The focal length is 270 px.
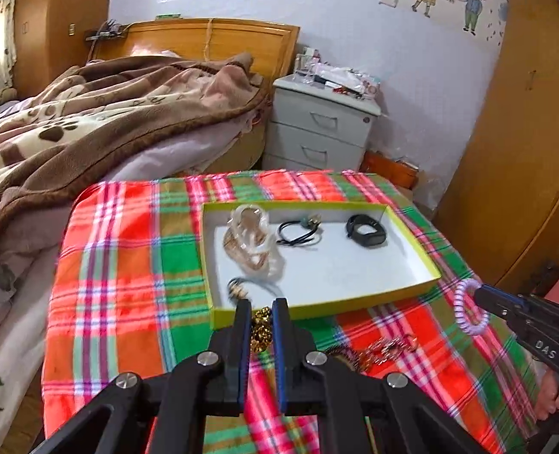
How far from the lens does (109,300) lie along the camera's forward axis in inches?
8.26

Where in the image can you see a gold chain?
(262, 332)

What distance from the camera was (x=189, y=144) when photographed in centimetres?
58.4

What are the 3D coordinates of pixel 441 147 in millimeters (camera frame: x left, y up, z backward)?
(-911, 448, -1237)

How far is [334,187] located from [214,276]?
0.27 metres

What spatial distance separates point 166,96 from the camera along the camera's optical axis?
2.798ft

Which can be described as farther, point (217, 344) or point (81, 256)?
point (81, 256)

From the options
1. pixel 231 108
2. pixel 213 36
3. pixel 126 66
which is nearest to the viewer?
pixel 231 108

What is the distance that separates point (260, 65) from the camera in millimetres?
1161

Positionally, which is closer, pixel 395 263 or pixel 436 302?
pixel 436 302

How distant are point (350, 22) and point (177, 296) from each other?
4.779ft

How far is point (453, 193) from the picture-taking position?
125.1 centimetres

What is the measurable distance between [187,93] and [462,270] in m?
1.03

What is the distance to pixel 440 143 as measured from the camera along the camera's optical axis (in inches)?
48.22

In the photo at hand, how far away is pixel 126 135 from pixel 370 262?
53.2cm

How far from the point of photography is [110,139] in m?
0.45

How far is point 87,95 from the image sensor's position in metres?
0.73

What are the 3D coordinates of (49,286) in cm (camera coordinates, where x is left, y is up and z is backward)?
(37.1, -9.3, -30.0)
